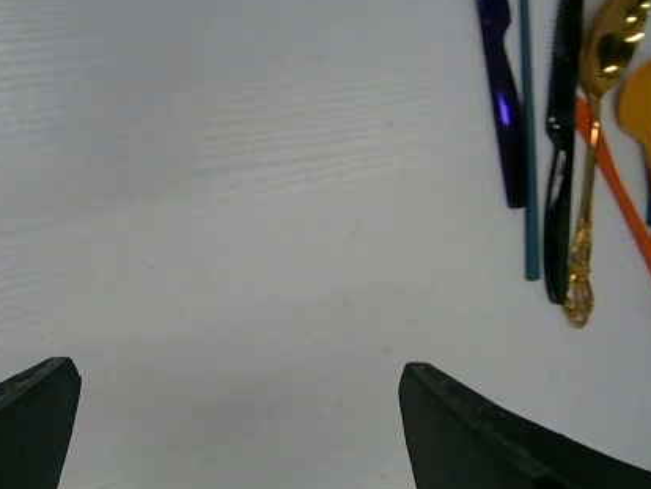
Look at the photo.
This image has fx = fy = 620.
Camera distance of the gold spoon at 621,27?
approximately 36 cm
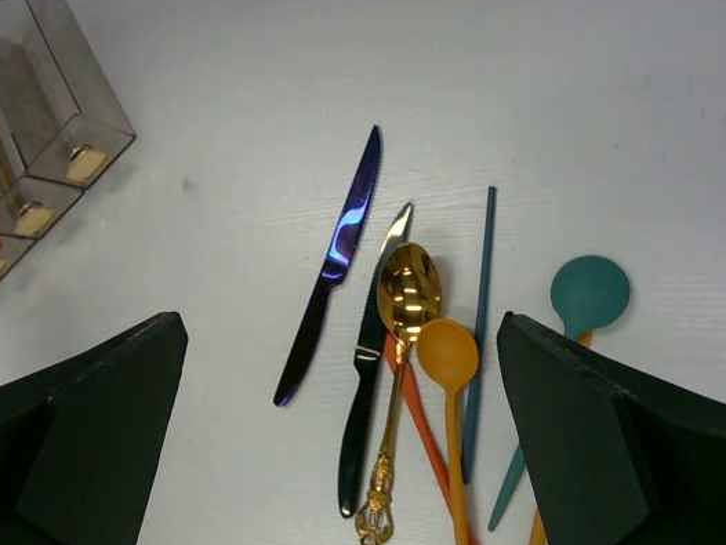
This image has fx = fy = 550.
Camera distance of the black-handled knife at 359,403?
approximately 37 cm
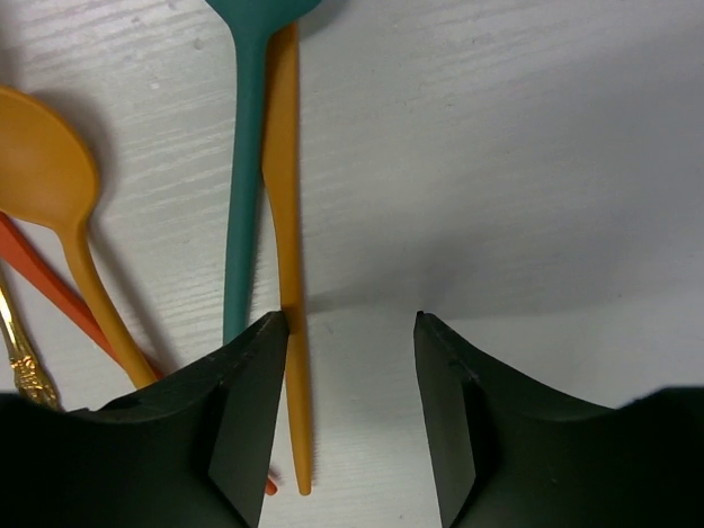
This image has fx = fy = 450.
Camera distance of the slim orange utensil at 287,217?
approximately 14 cm
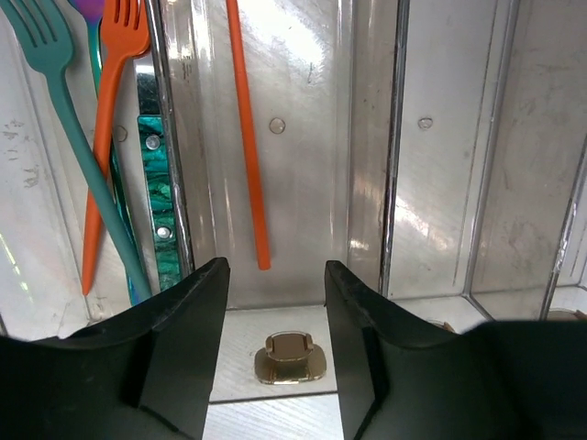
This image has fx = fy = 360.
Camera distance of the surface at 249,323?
approximately 22 cm
